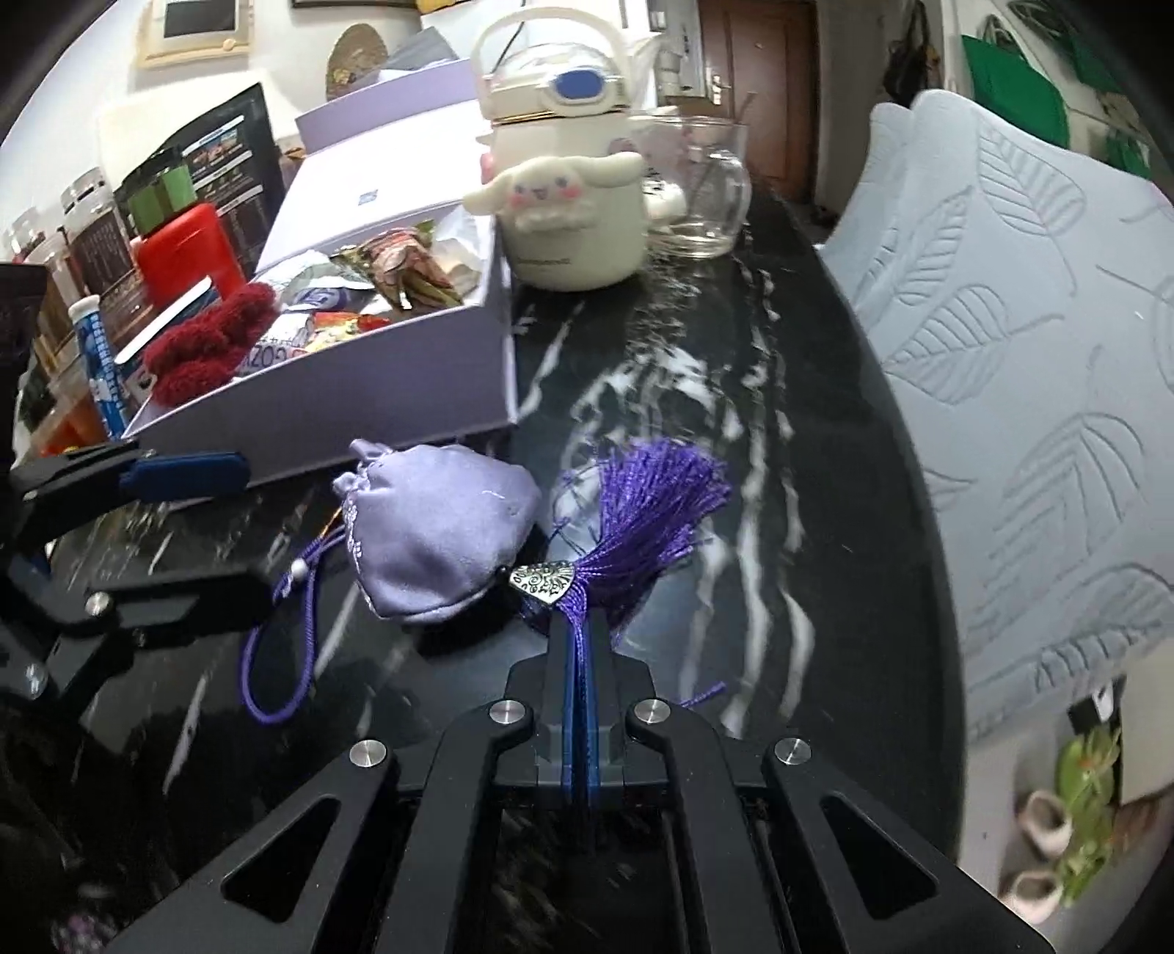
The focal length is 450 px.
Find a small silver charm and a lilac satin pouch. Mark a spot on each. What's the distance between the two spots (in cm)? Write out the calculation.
Small silver charm: pixel (544, 581), depth ~ 12.0 cm
Lilac satin pouch: pixel (434, 518), depth ~ 12.1 cm
Gap in the image plane ~ 3.5 cm
Depth gap = 12.1 - 12.0 = 0.1 cm
Distance = sqrt(gap in the image plane**2 + depth gap**2) = sqrt(3.5**2 + 0.1**2) = 3.5 cm
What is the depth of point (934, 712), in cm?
9.6
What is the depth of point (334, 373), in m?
0.156
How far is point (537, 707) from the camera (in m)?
0.083
